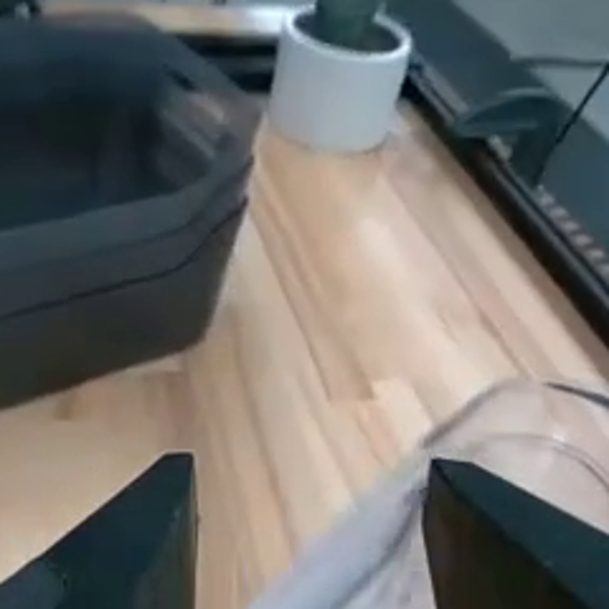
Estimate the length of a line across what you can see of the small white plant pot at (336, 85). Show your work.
True span ≈ 9.1 cm
Edges: (274, 71), (399, 90)
Span in the image = √((399 - 274)² + (90 - 71)²) = 126 px
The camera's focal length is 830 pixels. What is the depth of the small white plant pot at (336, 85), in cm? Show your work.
Distance from the camera = focal length × true span / span in the image = 830 × 9.1 / 126 = 59.9 cm
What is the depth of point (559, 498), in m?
0.384
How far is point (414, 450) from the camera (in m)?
0.394
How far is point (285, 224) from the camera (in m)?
0.525
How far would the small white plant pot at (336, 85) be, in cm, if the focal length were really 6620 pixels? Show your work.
Distance from the camera = focal length × true span / span in the image = 6620 × 9.1 / 126 = 478.1 cm
